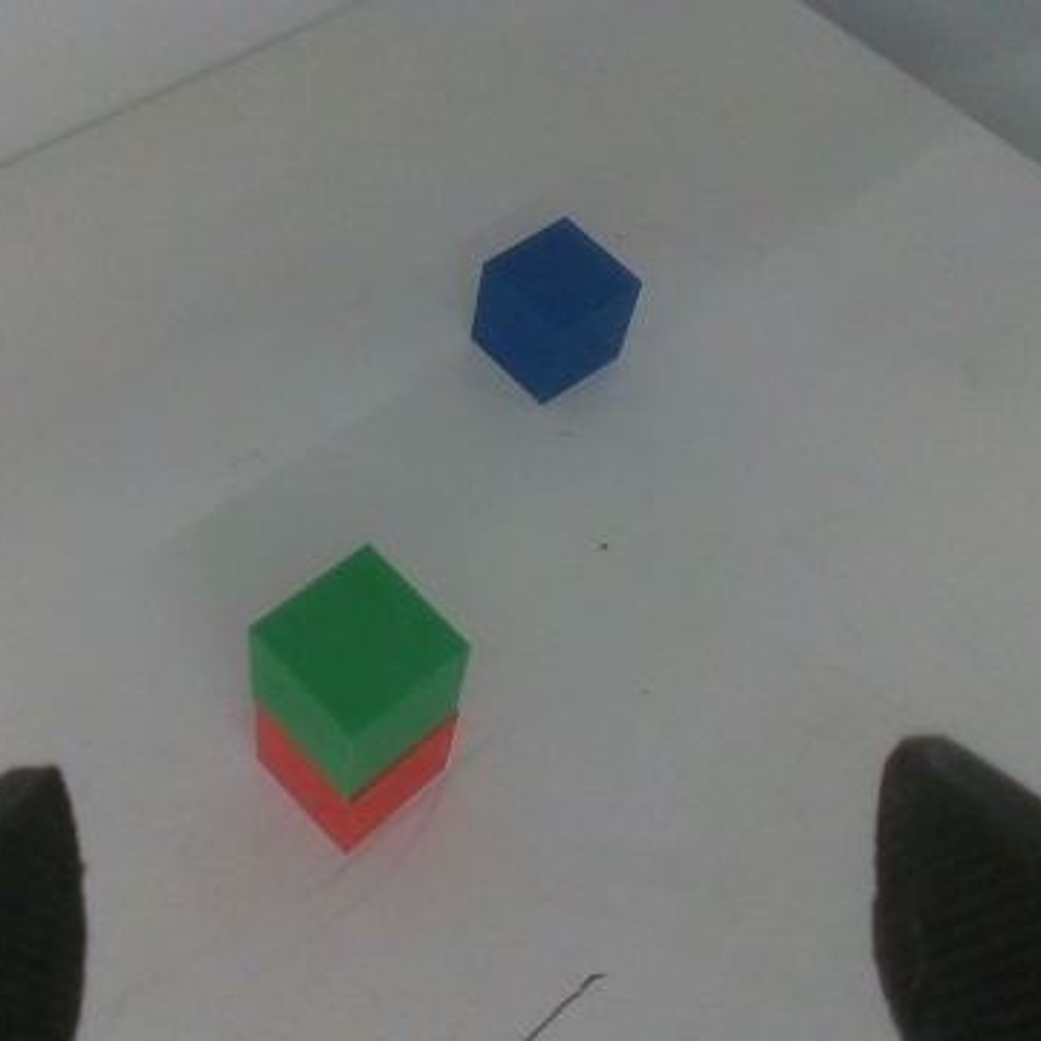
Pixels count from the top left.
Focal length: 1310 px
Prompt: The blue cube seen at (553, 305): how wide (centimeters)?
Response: 7.2 centimeters.

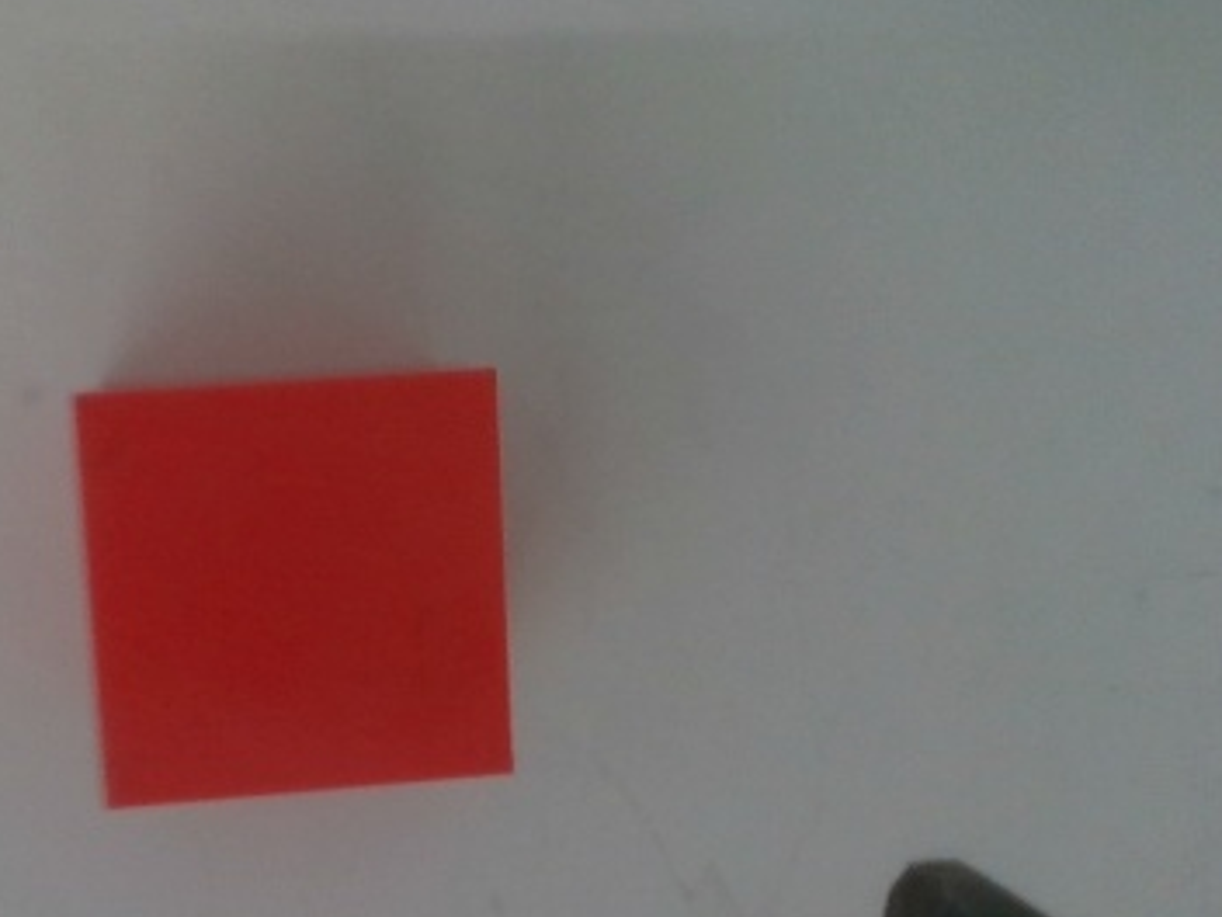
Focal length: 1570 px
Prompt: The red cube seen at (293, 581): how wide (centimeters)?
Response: 4.8 centimeters.

